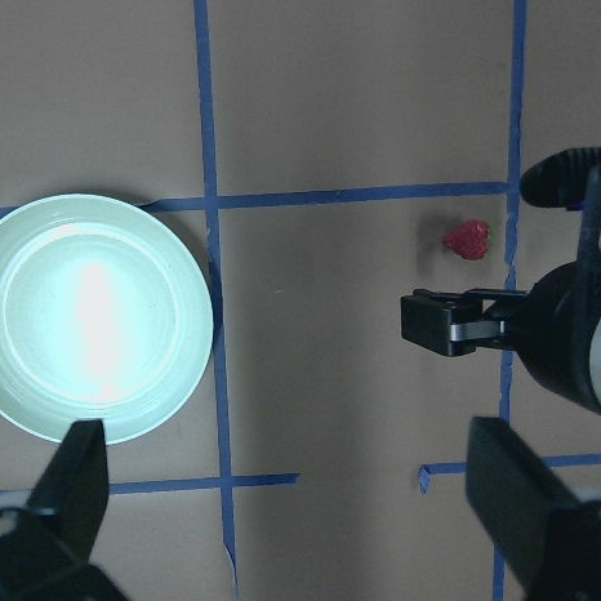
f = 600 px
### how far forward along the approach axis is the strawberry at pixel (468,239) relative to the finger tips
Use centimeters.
30.5

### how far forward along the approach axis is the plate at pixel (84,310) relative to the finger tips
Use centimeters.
31.4

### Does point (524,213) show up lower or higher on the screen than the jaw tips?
higher

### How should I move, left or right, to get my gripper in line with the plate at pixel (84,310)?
left

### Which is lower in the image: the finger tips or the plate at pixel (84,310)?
the finger tips

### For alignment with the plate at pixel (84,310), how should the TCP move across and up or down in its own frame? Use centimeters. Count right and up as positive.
[-14.4, -4.4]

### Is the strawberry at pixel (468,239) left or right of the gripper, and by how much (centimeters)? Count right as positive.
15.1

